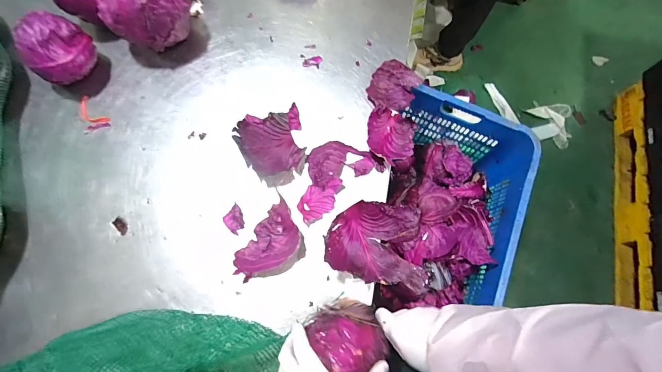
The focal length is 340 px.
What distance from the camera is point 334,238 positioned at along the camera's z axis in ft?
1.693

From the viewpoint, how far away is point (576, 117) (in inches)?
56.58

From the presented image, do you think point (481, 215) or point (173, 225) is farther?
point (481, 215)

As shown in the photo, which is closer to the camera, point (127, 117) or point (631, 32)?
point (127, 117)

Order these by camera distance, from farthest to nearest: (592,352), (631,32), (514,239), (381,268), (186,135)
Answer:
(631,32) > (514,239) > (186,135) > (381,268) > (592,352)

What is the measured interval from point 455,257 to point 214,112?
0.578 meters

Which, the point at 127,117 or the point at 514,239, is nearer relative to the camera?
the point at 127,117

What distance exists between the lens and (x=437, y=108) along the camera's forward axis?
34.44 inches

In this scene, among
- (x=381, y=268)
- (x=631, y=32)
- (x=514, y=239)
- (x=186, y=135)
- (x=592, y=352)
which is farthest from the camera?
(x=631, y=32)

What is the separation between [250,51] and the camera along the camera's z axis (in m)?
0.632

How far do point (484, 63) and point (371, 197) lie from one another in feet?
4.042

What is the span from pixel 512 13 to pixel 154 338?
65.05 inches

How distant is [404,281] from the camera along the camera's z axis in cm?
49.4

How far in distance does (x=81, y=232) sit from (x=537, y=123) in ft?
5.287

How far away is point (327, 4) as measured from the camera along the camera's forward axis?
26.12 inches

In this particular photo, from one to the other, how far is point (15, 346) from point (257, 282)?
1.187 ft

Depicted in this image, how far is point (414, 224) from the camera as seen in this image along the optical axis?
0.519 meters

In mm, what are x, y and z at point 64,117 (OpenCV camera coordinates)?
(-463, -120, 607)

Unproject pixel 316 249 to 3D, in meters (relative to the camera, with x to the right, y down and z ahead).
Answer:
(-0.022, 0.101, 0.533)

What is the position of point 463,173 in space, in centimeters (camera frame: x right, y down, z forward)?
(37.3, -3.4, 93.7)

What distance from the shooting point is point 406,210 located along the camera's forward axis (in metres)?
0.521

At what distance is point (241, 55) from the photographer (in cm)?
63.0

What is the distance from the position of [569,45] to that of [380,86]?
55.75 inches
